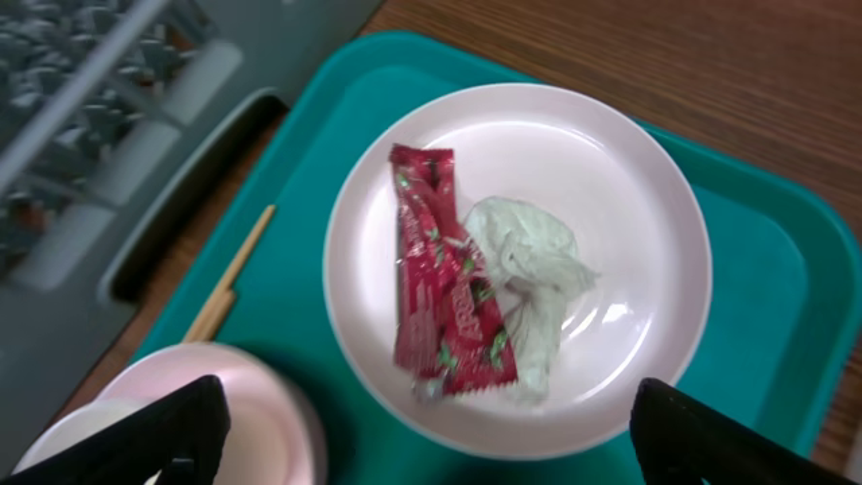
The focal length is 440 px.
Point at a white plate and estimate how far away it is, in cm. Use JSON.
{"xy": [552, 152], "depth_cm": 23.6}
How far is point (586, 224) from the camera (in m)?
0.226
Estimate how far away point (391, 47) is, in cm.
26.9
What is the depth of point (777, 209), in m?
0.216
